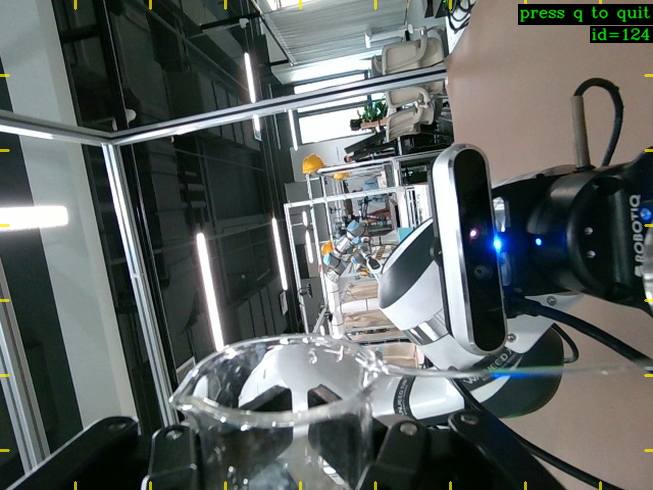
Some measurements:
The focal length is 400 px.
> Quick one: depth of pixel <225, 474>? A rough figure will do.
4 inches
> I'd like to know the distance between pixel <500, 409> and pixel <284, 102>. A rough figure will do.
44 inches
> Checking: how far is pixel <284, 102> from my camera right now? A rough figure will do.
50 inches
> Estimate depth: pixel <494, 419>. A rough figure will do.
4 inches
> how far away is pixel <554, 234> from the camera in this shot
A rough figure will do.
8 inches
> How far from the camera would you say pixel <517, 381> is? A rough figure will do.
14 inches
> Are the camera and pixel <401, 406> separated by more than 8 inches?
yes
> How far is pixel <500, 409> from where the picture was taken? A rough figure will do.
15 inches
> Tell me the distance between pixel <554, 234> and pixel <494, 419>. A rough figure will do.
6 inches
